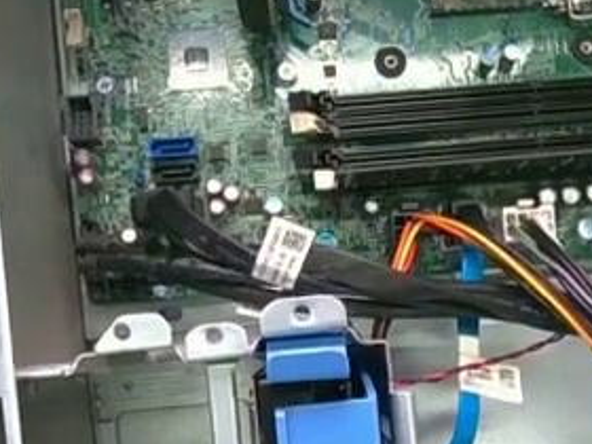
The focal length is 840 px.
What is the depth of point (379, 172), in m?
0.29
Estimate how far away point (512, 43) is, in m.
0.32
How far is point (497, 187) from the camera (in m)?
0.31
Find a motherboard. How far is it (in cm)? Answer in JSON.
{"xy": [343, 28], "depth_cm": 31.2}
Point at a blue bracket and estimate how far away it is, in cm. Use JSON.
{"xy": [330, 440], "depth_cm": 17.1}
